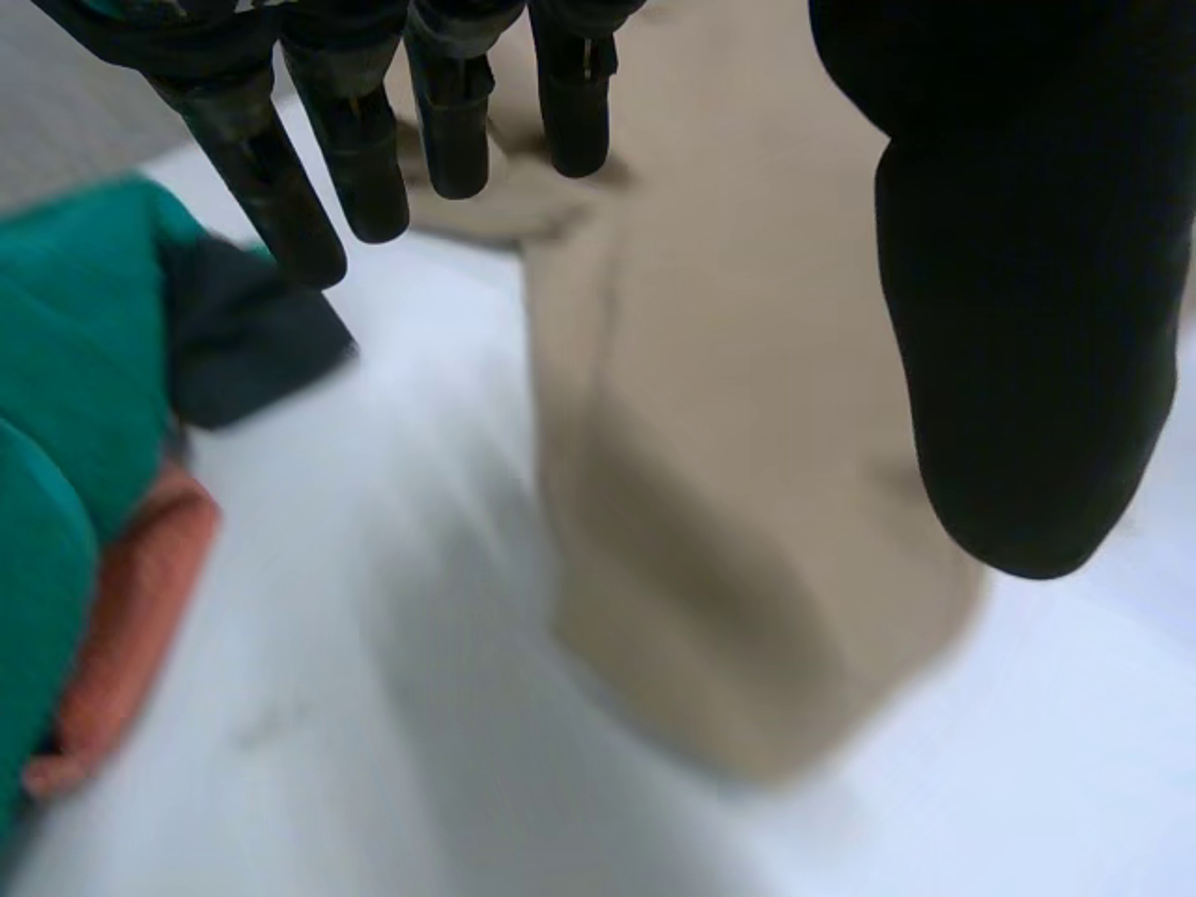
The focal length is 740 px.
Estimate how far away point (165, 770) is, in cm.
24.5
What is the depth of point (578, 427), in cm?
28.7
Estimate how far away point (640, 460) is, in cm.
26.9
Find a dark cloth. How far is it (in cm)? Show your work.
Position in the image: (253, 346)
Opposite edges: (197, 241), (276, 400)
Apparent size = √((276 − 197)² + (400 − 241)²) = 178 px
True size ≈ 8.5 cm
Depth = focal length × true size / apparent size = 740 × 8.5 / 178 = 35.3 cm
